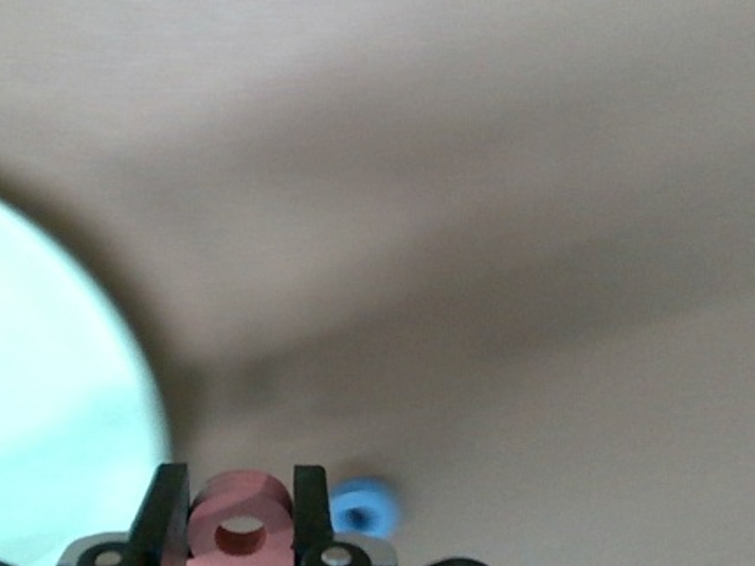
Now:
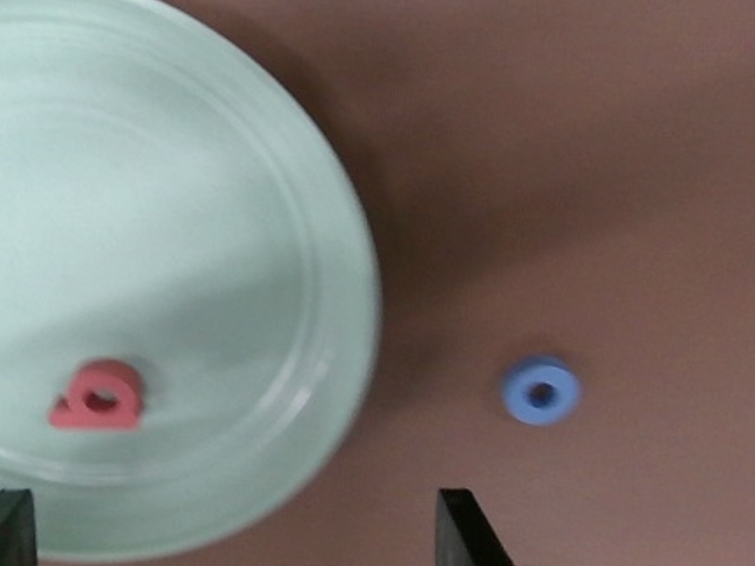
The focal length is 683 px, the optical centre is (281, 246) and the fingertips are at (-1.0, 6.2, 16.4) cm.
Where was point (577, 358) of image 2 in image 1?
[396, 478]
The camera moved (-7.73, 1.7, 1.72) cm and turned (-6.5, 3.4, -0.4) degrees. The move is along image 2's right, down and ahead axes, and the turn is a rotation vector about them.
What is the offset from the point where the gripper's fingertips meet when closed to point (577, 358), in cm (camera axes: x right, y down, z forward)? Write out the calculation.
In image 1: (396, 478)
Lens distortion: small
With the camera's turn undone = (396, 478) rotated by (6.5, -3.4, 0.4) degrees = (350, 394)
Parallax in x = 350 − 577 = -227 px
Pixels from centre = 350 − 281 = 69 px
Depth = (focal length × move right − pixels from centre × move ahead) / parallax = (683 × (-7.73) − 69 × 1.72) / (-227) = (-5279.59 − 118.68) / (-227) = -5398.27 / (-227) = 23.8 cm
Right of the camera = (x − centre x) × depth / focal length = (577 − 281) × 23.8 / 683 = 10.3 cm
Down from the camera = (y − centre y) × depth / focal length = (358 − 246) × 23.8 / 683 = 3.9 cm
From the fingertips = (right, down, depth) − fingertips = (10.3, 3.9, 23.8) − (-1.0, 6.2, 16.4) = (11.3, -2.3, 7.4) cm
Between the fingers? no
